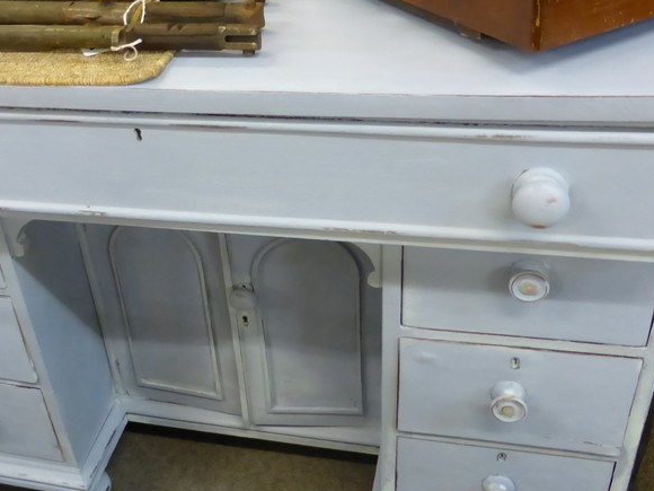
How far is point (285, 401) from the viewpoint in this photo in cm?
124

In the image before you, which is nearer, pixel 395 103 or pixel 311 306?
pixel 395 103

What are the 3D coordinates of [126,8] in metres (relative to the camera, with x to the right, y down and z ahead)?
(-0.18, -0.21, 0.74)

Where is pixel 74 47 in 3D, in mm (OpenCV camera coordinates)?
(-226, -177, 738)

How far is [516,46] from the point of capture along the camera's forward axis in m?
0.69

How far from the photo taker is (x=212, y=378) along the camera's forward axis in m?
1.25

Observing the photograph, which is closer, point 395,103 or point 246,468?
point 395,103

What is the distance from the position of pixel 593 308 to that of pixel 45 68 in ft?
1.81

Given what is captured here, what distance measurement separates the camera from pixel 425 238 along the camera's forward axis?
2.40 ft

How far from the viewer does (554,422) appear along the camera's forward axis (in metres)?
0.92

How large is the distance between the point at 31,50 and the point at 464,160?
0.40m

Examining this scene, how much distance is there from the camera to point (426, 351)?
2.94 feet

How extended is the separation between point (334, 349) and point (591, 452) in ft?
1.20

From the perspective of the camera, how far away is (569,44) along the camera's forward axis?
70 cm

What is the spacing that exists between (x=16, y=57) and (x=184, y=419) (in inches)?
28.2

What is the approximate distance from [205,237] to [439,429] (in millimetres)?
379

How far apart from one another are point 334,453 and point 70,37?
2.67 ft

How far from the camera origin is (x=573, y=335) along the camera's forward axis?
2.78ft

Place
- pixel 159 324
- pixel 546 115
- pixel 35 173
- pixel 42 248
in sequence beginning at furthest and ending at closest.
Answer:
pixel 159 324 → pixel 42 248 → pixel 35 173 → pixel 546 115

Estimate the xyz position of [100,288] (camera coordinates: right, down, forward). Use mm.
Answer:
(-326, 62, 1189)

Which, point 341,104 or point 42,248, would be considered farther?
point 42,248

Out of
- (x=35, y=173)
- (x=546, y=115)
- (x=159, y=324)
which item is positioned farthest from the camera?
(x=159, y=324)

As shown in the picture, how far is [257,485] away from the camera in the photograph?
127 centimetres
